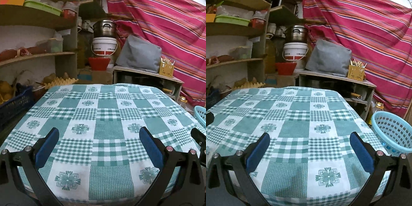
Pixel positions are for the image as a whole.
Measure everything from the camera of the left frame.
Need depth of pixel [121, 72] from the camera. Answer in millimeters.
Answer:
1019 mm
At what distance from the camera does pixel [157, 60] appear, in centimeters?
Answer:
81.8 cm
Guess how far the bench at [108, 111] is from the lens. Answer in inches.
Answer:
13.8 in
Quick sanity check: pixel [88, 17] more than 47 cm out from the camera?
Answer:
yes
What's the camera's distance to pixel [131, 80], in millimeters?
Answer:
1013 mm
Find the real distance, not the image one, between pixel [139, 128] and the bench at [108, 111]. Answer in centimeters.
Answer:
13.0 cm
